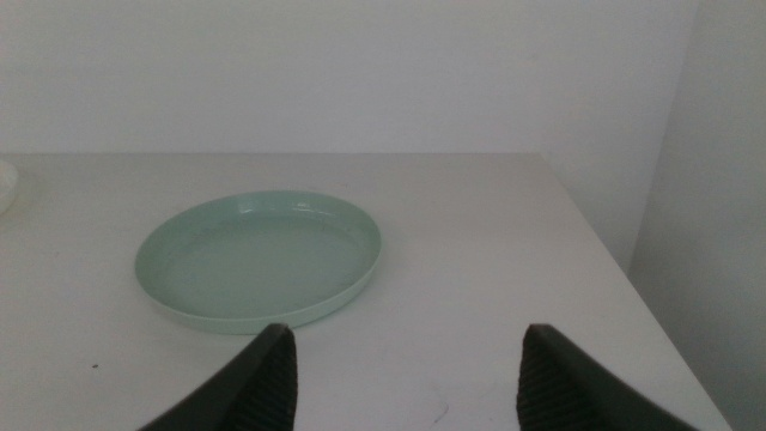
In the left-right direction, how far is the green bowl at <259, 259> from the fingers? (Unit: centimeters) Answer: Roughly 11 centimeters left for the green bowl at <259, 259>.
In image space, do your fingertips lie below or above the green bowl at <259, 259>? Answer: The fingertips appear below the green bowl at <259, 259> in the image.
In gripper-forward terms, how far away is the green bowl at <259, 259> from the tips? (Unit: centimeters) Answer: The green bowl at <259, 259>: 30 centimeters.
